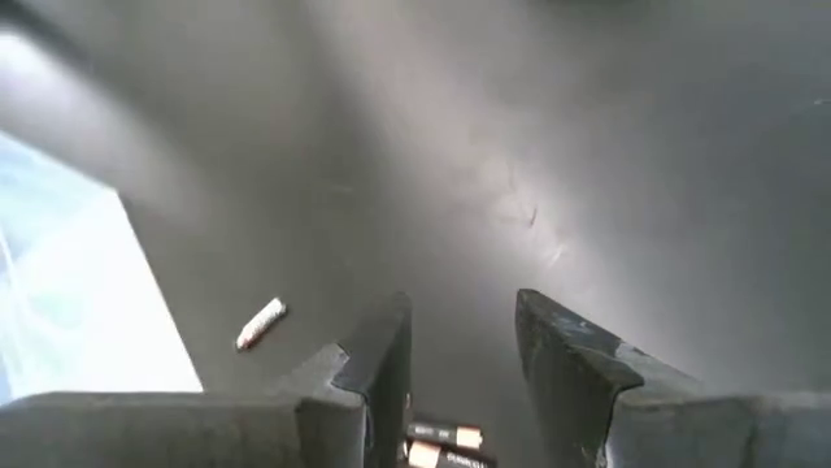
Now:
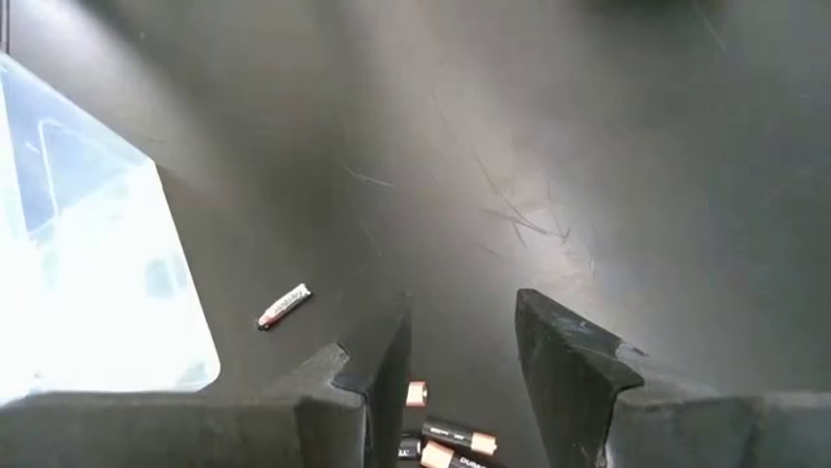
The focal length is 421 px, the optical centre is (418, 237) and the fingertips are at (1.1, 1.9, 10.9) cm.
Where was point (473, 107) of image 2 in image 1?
[434, 103]
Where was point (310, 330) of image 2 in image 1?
[291, 346]
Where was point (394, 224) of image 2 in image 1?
[365, 228]
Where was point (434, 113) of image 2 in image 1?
[397, 113]
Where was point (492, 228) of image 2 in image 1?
[465, 222]
